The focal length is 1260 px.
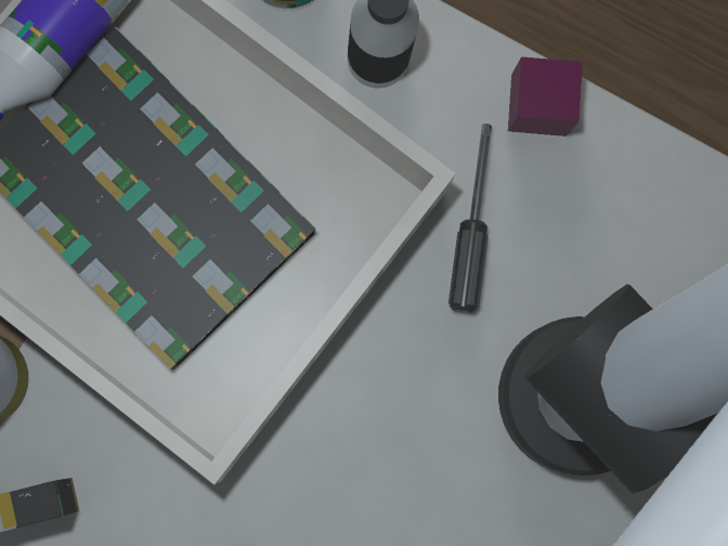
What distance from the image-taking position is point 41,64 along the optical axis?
97.2cm

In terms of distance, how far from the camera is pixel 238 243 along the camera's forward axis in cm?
100.9

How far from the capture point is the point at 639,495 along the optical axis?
1.024 meters

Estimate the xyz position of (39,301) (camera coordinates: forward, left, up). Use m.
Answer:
(1.020, 0.265, -0.023)

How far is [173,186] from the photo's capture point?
3.324 ft

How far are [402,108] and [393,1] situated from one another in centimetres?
15.1

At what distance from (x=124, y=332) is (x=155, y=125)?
0.559ft

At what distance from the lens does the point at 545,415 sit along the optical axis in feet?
3.229

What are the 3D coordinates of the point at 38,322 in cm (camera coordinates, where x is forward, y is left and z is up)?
(97.1, 25.3, -3.8)

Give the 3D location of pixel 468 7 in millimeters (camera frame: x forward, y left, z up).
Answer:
(1983, -164, 418)

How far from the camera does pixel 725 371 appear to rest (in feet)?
2.260

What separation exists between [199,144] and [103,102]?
0.086 m

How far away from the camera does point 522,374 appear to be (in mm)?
998

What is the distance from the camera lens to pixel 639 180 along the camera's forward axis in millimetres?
1059

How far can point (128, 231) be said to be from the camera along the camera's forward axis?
3.303ft

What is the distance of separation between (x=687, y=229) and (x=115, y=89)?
0.486m
